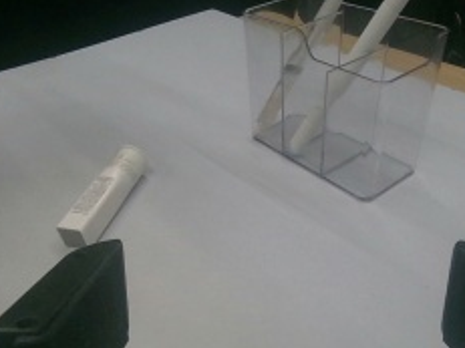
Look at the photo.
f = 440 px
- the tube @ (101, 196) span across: 2.4 cm
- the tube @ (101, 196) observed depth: 29.1 cm
